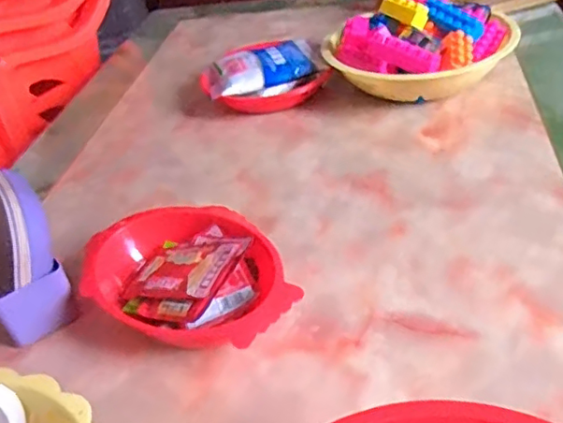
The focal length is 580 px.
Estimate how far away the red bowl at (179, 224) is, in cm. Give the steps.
Edges: (79, 284), (303, 290)
Physical span ≈ 20.3 cm
Span in the image = sqrt((303 - 79)^2 + (290 - 284)^2) = 224 px
Distance = focal length * physical span / span in the image = 580 * 20.3 / 224 = 52.6 cm
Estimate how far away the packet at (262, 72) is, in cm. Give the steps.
Edges: (208, 87), (319, 67)
Physical span ≈ 16.0 cm
Span in the image = sqrt((319 - 208)^2 + (87 - 67)^2) = 113 px
Distance = focal length * physical span / span in the image = 580 * 16.0 / 113 = 82.1 cm
